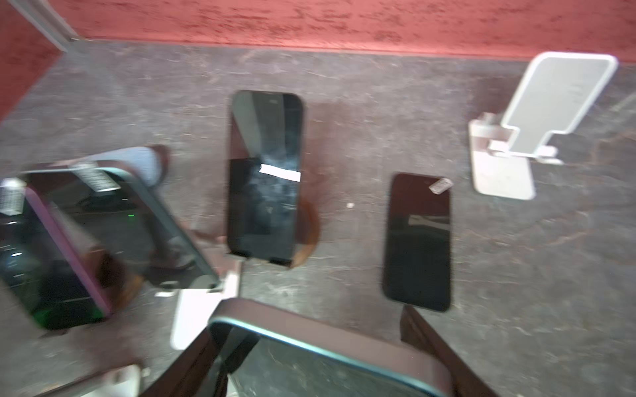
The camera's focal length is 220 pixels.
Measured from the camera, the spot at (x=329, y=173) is 31.5 centimeters away.
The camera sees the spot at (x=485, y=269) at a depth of 25.0 centimeters.
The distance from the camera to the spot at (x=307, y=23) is 41.3 centimeters.
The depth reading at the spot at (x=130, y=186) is 13.1 centimeters.
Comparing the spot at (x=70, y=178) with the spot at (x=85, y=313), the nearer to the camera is the spot at (x=70, y=178).
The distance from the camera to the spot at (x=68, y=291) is 21.7 centimeters.
